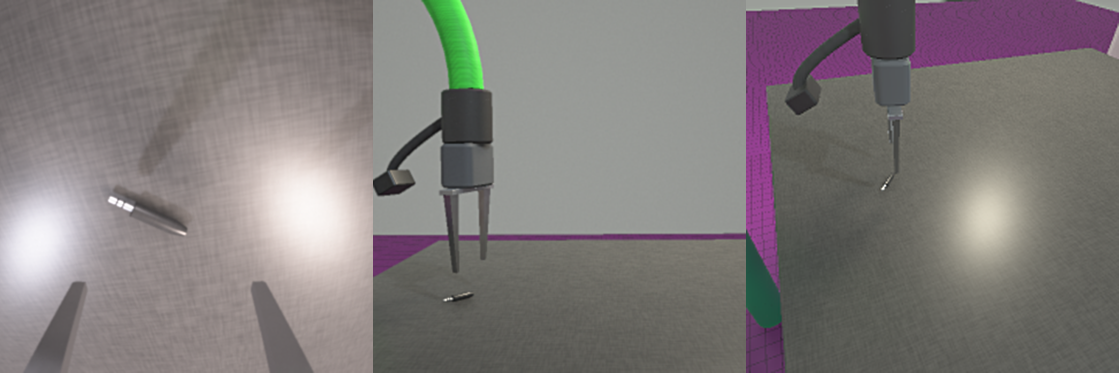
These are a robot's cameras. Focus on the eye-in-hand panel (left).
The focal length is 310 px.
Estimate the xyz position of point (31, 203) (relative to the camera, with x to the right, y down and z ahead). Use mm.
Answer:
(-87, 10, 159)

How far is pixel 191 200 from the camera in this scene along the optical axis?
0.163m

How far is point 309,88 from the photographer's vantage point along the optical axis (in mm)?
137

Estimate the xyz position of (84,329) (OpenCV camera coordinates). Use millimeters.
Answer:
(-78, 112, 215)

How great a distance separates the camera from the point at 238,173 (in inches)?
6.19

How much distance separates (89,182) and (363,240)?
0.584 ft

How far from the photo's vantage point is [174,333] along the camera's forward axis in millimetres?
219

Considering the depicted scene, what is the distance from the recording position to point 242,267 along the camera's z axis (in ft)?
0.619

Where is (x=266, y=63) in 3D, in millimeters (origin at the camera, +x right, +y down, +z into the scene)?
(37, -56, 131)

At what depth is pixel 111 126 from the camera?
142 millimetres

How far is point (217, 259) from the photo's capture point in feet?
0.604

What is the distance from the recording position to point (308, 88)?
137 mm

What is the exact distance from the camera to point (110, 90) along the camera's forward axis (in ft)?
0.438
